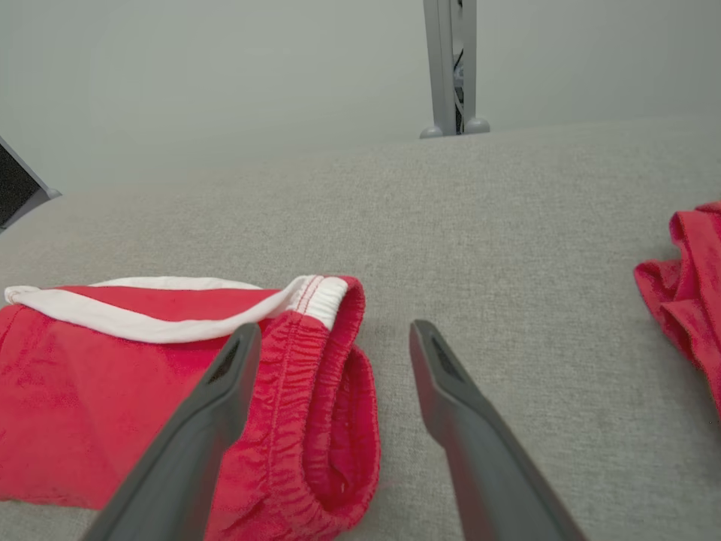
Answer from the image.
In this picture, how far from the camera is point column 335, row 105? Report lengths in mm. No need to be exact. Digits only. 591
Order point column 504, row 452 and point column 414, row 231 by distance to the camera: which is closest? point column 504, row 452
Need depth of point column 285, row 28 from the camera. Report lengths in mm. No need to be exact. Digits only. 516
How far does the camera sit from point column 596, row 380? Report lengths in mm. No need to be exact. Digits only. 169
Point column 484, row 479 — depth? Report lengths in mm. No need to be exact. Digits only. 66
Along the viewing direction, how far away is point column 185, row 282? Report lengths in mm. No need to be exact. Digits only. 253
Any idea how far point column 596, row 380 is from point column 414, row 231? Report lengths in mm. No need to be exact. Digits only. 135
